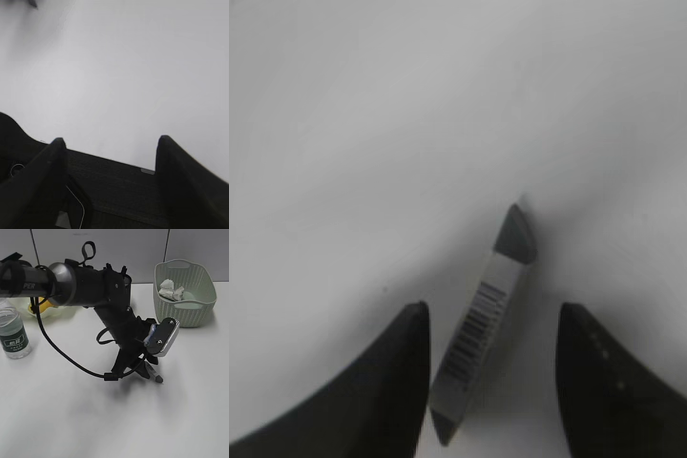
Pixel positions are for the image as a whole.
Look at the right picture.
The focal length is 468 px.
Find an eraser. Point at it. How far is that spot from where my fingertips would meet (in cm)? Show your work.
Where the fingertips would meet: pixel (491, 350), depth ≈ 12.0 cm
Eraser: pixel (483, 329), depth ≈ 12.2 cm
Forward = object depth − fingertip depth = 12.2 − 12.0 = 0.2 cm
Right of the fingertips ≈ -0.2 cm
Down from the fingertips ≈ -0.5 cm
Total distance = √(forward² + right² + down²) = √(0.2² + (-0.2)² + (-0.5)²) = 0.6 cm
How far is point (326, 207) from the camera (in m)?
0.15
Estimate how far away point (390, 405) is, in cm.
8.1
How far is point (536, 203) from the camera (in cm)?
13.3
